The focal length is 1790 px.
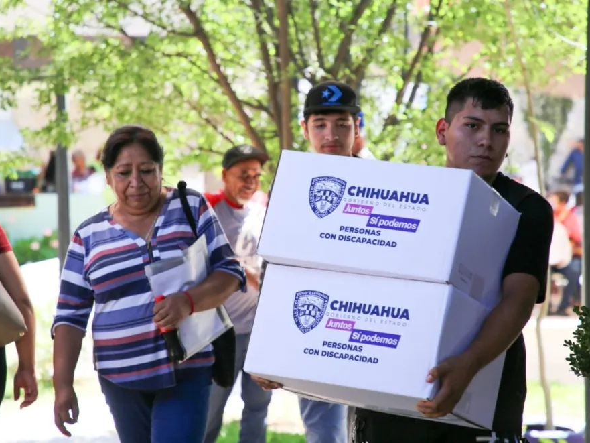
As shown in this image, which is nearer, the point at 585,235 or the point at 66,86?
the point at 585,235

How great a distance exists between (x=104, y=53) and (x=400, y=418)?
827 cm

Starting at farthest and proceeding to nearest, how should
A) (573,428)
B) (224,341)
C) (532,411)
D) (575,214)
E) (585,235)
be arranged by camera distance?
(575,214) → (532,411) → (573,428) → (585,235) → (224,341)

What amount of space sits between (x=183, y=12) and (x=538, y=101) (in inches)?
958

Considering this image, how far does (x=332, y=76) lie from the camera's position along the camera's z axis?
1271 centimetres

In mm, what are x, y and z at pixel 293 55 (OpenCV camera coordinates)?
(-10, -1200, 12964)

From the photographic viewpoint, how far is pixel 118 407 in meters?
6.93

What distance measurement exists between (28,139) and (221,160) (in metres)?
1.53

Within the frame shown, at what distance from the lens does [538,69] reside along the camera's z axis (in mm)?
13822

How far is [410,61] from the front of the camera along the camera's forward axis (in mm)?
13475

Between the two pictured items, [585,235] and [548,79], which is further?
[548,79]

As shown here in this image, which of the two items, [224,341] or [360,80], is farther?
[360,80]

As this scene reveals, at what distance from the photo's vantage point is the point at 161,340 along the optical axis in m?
6.78

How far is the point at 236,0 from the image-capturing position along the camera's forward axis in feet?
42.6

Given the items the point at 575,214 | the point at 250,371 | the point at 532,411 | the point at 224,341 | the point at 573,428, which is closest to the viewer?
the point at 250,371

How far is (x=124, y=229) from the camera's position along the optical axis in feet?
22.9

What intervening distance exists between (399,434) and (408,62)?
27.7ft

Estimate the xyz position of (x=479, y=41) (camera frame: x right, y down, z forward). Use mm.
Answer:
(1383, -1348, 13427)

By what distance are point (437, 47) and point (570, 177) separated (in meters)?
18.9

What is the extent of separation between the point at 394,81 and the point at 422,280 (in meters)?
9.00

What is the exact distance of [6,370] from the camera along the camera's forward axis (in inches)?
293

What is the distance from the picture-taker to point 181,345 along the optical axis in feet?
22.2

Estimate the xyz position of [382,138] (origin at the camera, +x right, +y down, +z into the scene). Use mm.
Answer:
(637, -603, 13031)
